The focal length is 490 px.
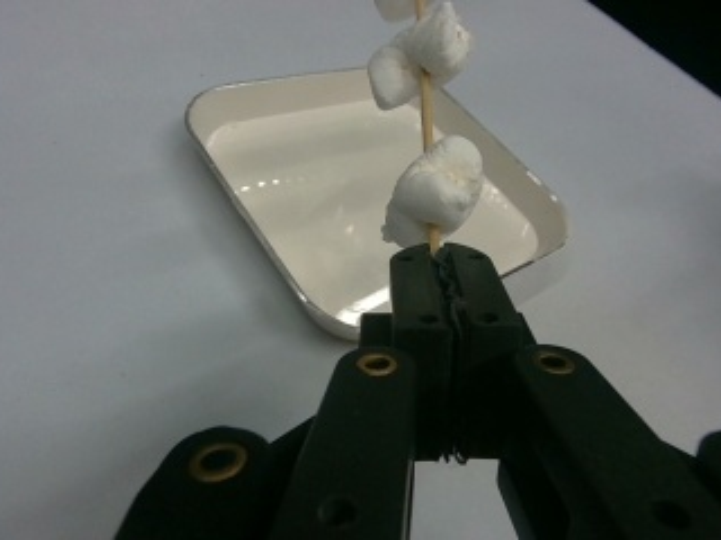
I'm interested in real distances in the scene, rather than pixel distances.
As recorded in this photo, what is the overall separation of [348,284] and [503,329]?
0.131 m

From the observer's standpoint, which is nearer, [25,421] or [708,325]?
[25,421]

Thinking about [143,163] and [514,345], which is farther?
[143,163]

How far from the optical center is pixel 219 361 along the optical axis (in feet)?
0.570

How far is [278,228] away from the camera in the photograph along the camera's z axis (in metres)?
0.215

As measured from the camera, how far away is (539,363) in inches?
2.83

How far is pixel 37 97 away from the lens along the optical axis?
233mm

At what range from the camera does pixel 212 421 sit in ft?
0.527

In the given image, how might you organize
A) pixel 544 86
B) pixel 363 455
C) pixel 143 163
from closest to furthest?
pixel 363 455, pixel 143 163, pixel 544 86

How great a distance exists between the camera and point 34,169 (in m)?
0.207

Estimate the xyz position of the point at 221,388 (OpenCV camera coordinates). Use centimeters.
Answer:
(-4.6, 4.0, 16.8)

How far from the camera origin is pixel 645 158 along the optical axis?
336 millimetres

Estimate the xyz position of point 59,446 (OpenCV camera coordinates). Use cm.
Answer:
(-8.7, 5.2, 14.7)

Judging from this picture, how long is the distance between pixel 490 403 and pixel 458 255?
35 mm

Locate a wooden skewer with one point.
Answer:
(426, 106)

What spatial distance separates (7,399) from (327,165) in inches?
6.28

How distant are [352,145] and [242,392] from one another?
0.485 feet

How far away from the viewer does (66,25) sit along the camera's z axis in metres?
0.271
